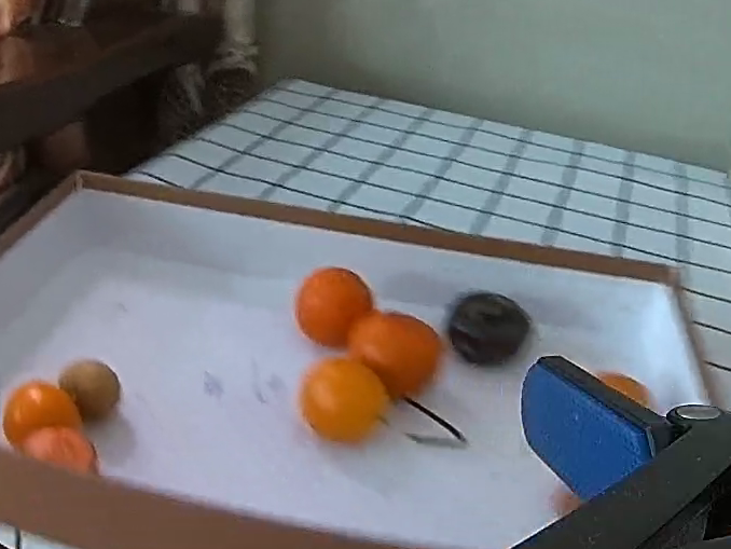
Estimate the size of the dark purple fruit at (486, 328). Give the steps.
Physical span: about 3.6 cm
Edges: (470, 361), (503, 296)
Apparent span = sqrt((503 - 470)^2 + (361 - 296)^2) = 73 px
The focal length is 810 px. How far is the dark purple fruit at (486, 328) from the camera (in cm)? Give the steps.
Depth = focal length * physical span / apparent span = 810 * 3.6 / 73 = 39.9 cm
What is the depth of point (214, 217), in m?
0.44
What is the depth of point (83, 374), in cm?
33.0
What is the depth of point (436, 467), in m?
0.31
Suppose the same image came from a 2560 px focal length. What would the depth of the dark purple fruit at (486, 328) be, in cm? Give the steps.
Depth = focal length * physical span / apparent span = 2560 * 3.6 / 73 = 126.2 cm
